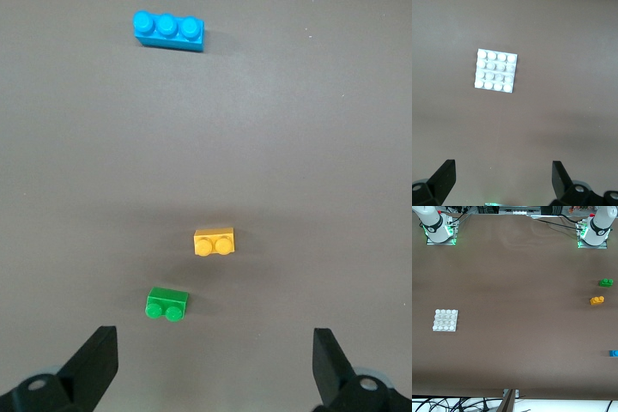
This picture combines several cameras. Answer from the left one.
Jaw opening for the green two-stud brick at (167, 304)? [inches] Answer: 2.5 inches.
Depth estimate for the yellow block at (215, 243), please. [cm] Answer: 50.7 centimetres.
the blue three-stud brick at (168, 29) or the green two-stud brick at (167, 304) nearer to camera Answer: The blue three-stud brick.
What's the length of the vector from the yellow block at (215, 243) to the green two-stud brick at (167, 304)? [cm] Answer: 12.9 centimetres.
